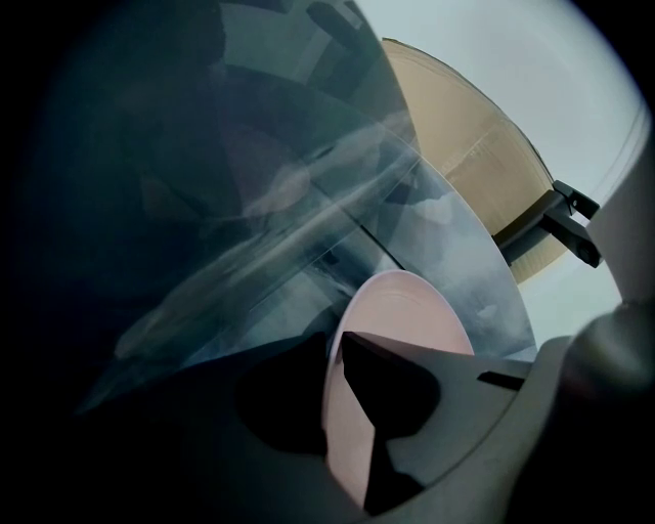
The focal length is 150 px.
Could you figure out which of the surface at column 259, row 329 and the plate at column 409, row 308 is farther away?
My answer is the plate at column 409, row 308.
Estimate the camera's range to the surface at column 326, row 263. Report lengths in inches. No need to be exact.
About 6 inches from the camera.
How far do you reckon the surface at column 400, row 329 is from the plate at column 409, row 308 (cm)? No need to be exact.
I get 3 centimetres.
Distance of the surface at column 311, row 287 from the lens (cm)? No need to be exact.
Maybe 13 centimetres.
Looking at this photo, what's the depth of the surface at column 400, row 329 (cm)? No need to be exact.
Its depth is about 15 centimetres.
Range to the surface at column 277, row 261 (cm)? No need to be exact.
About 6 centimetres.
